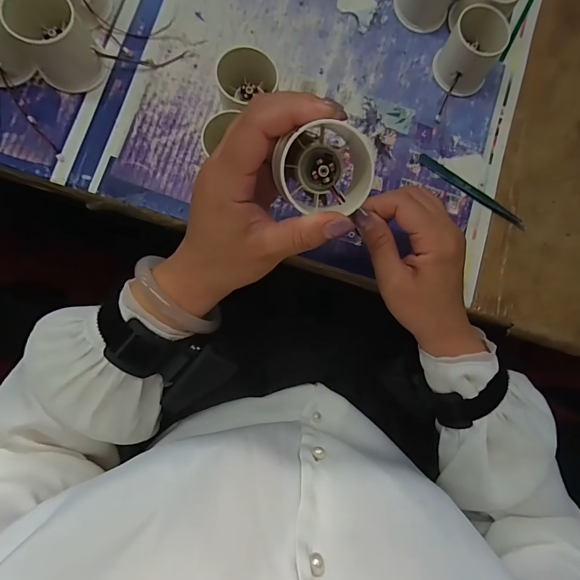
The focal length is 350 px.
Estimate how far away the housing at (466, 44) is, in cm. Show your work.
Opposite edges: (496, 9), (446, 91)
Real size parallel to the image plane: about 9.3 cm
Size in the image = sqrt((496 - 446)^2 + (91 - 9)^2) = 96 px
Depth = focal length * real size / size in the image = 350 * 9.3 / 96 = 33.9 cm
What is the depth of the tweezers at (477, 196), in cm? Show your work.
Opposite edges: (417, 156), (523, 226)
Real size parallel to the image plane: about 12.8 cm
Size in the image = sqrt((523 - 417)^2 + (226 - 156)^2) = 127 px
Depth = focal length * real size / size in the image = 350 * 12.8 / 127 = 35.3 cm
